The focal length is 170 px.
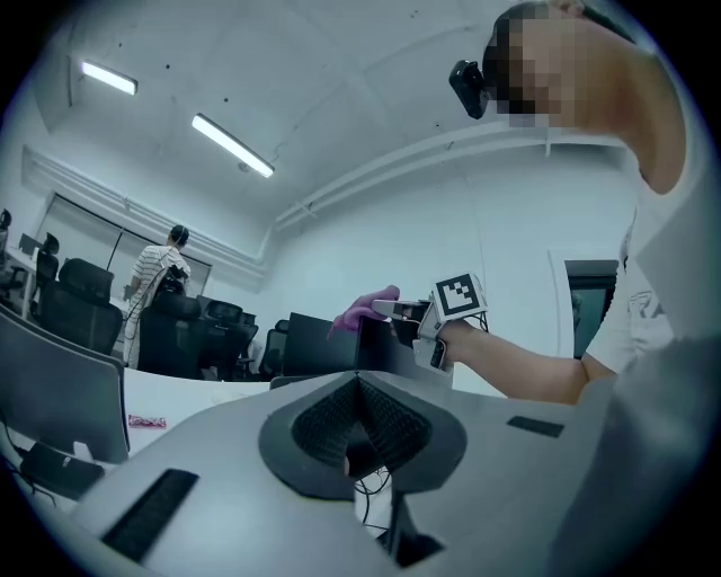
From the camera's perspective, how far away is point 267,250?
10.610 feet

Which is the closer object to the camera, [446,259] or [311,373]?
[311,373]

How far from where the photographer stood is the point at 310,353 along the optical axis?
2.125 feet

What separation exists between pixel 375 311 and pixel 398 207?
1.856 metres

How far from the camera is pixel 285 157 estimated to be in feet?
6.875

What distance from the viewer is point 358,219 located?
86.50 inches

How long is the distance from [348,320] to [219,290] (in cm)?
339.8

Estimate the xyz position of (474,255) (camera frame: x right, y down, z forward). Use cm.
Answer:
(94.1, -27.5, 119.8)

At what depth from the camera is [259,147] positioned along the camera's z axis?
1.898 m

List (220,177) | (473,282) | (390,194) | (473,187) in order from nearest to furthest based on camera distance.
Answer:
1. (473,282)
2. (473,187)
3. (390,194)
4. (220,177)

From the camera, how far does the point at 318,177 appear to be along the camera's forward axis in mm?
2443

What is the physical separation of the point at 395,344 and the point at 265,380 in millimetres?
2048

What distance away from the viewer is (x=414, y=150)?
4.273 feet

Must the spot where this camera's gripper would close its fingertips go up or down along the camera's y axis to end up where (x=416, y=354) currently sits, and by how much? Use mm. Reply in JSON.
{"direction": "down", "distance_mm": 59}

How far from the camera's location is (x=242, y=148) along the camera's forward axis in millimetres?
1407

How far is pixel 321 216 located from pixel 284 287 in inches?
55.05

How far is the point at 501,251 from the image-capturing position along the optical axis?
1067 millimetres

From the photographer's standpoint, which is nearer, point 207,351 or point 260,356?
point 207,351

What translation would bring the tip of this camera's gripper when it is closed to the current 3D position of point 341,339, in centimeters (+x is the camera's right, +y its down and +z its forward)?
(-8.6, 19.8, 71.9)

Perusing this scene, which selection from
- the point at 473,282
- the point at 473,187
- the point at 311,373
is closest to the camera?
the point at 473,282

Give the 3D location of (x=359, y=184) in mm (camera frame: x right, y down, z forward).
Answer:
(28, -1259, 1846)

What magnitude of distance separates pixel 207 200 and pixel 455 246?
375.5 centimetres

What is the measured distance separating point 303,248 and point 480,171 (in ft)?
8.863

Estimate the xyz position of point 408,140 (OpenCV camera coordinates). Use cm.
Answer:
(63.6, -187.2, 168.4)

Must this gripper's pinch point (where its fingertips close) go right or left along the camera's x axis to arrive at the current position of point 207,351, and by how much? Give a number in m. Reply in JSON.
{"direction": "left", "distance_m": 1.219}

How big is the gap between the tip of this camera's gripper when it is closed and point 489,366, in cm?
22.3
